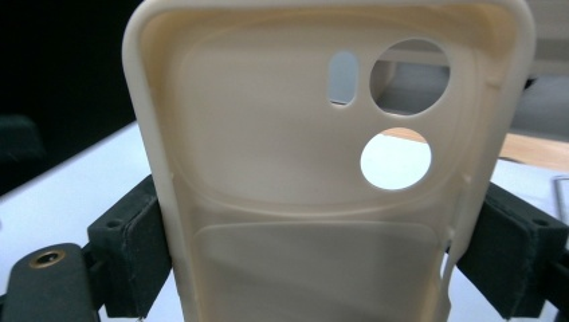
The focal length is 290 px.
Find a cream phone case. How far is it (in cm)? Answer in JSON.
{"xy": [322, 175], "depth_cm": 7.1}
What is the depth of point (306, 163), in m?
0.07
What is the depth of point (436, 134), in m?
0.07
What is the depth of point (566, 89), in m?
1.59
